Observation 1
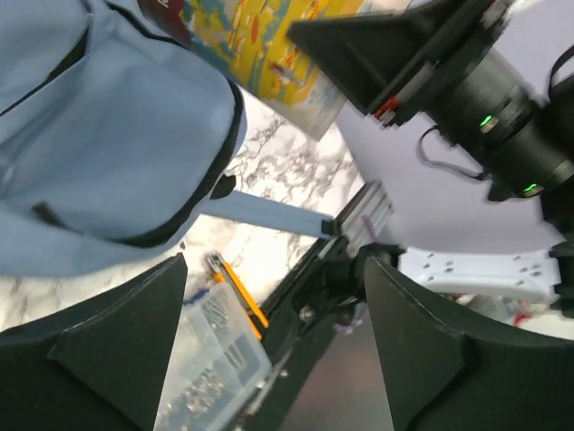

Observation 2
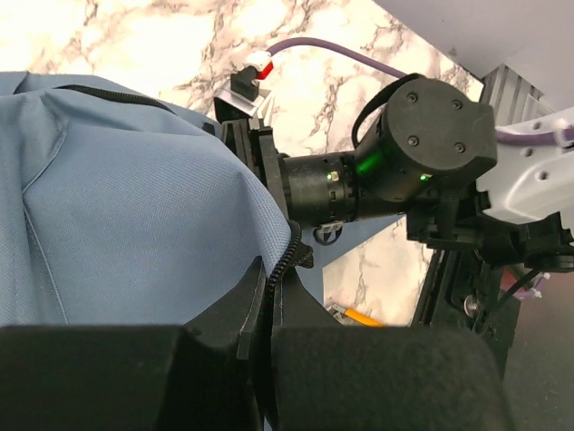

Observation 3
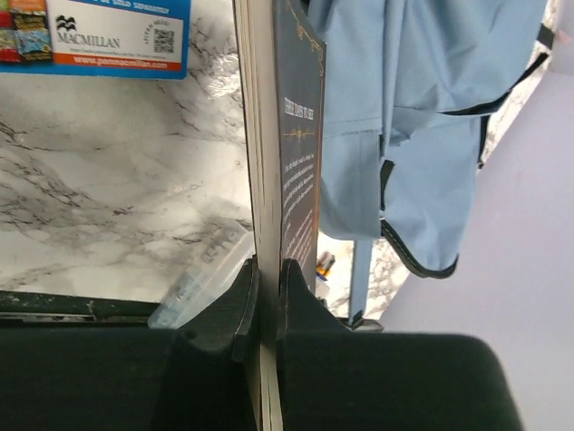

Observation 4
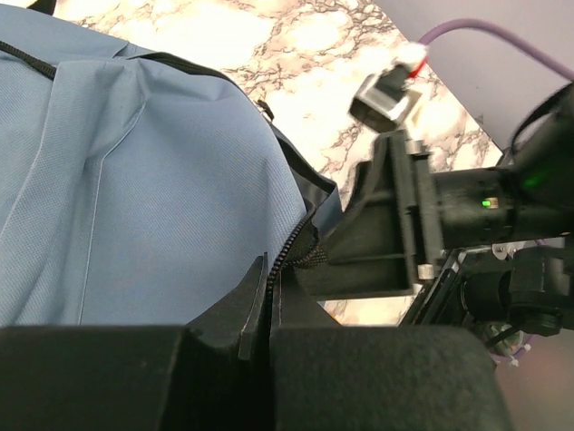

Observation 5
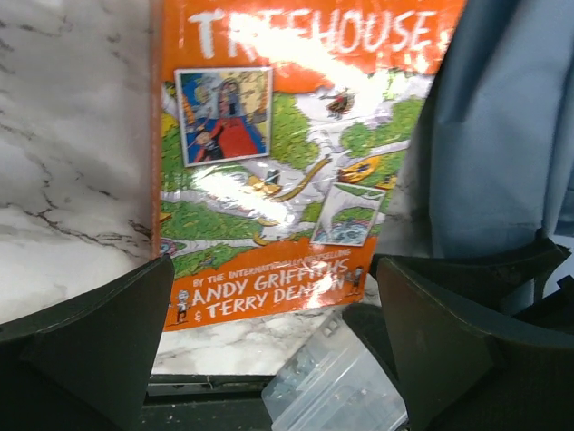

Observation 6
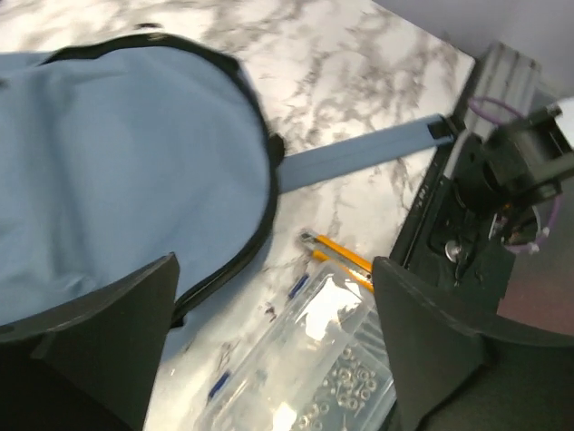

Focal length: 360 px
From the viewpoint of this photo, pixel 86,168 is 32.0 cm away.
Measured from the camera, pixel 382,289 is 13.5 cm away.
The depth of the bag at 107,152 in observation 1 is 33.3 cm.
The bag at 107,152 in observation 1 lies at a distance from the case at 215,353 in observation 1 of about 25.0 cm.
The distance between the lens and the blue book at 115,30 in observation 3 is 18.3 cm.
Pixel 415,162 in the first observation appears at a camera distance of 75.8 cm.
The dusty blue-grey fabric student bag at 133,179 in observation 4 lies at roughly 24.5 cm from the camera.
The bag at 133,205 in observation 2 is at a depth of 18.4 cm.
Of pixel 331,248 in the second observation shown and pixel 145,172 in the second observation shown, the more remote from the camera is pixel 331,248 in the second observation shown.
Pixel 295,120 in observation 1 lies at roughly 29.8 cm from the camera.
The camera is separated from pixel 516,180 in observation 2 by 22.2 cm.
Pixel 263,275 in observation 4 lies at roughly 12.0 cm from the camera.
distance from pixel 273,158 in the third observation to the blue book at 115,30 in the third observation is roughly 13.4 cm
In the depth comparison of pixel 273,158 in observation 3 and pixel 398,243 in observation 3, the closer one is pixel 273,158 in observation 3.
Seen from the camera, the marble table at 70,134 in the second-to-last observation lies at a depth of 14.4 cm.
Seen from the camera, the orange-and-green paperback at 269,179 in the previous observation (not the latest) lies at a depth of 17.0 cm.
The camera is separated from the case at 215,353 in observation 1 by 41.4 cm.
